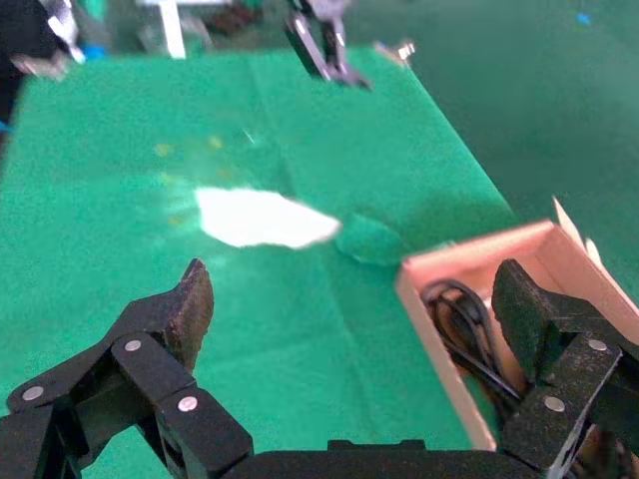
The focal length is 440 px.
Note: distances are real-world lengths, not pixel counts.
pixel x=363, y=244 distance from pixel x=77, y=80: 0.50 metres
3D distance between pixel x=446, y=183 and pixel x=593, y=125: 1.87 metres
proximity winner pixel x=363, y=244 vs pixel x=91, y=62: pixel x=363, y=244
